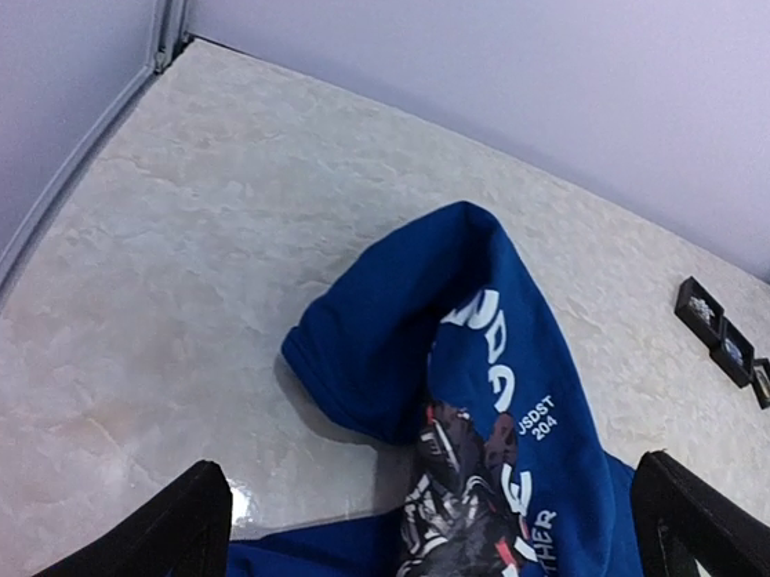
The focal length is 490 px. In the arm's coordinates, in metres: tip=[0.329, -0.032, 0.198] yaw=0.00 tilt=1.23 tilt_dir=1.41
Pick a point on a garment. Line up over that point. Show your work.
Garment: pixel (467, 314)
Spot straight below the gripper: (283, 553)
Error right in the image ≈ 0.071 m
Error up in the image ≈ 0.130 m
Image right, in the arm's axes = (cos(yaw), sin(yaw)) = (cos(0.00), sin(0.00)) = (1.000, 0.000)
Image up, in the arm's axes = (-sin(yaw), cos(yaw)) = (0.000, 1.000)
Move = error right × image right + error up × image up = 0.071 × (1.000, 0.000) + 0.130 × (0.000, 1.000) = (0.071, 0.130) m
Goal = tip + move = (0.329, -0.032) + (0.071, 0.130) = (0.400, 0.098) m
Distance to move = √(0.071² + 0.130²) = 0.148 m
Lined up before the move (within 0.02 m)? 0.148 ≥ 0.02, so no
